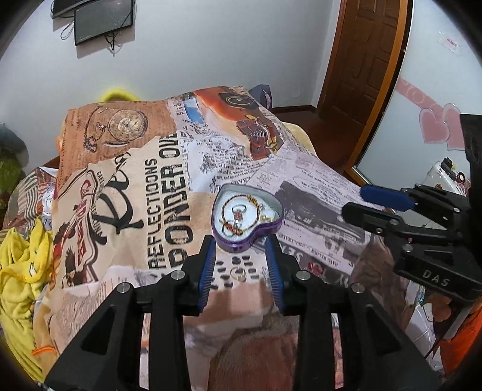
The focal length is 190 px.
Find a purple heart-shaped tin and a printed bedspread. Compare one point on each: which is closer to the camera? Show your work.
Purple heart-shaped tin: pixel (273, 225), depth: about 24.1 cm
Printed bedspread: pixel (151, 192), depth: about 28.2 cm
Compare the depths: 24.1 < 28.2
Answer: purple heart-shaped tin
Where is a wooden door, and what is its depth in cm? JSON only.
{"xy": [367, 60], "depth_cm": 109.3}
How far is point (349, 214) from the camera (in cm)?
13.4
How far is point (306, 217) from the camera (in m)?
0.28
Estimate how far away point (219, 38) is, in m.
0.99
